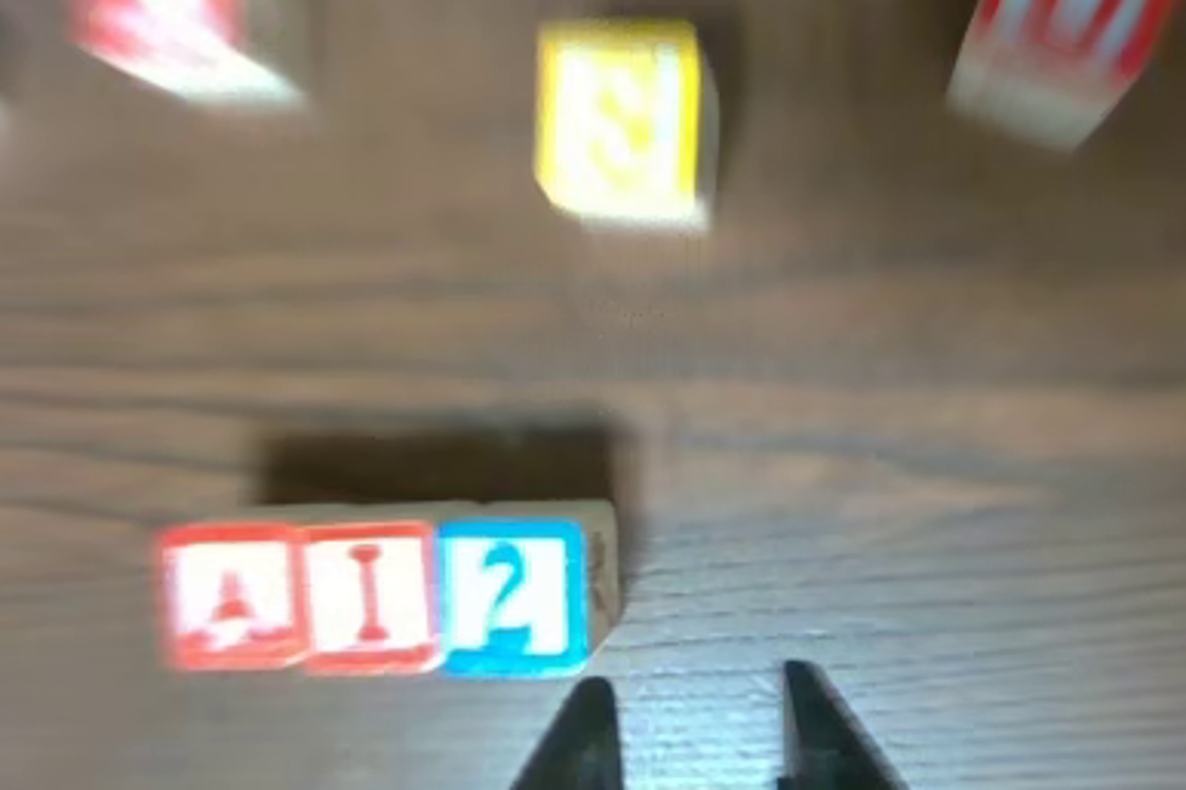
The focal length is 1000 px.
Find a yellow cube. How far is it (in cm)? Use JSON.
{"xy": [628, 81], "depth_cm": 18.9}
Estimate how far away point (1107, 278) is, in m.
0.20
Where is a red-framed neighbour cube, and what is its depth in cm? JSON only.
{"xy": [231, 564], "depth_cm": 20.6}
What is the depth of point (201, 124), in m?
0.24
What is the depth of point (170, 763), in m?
0.24
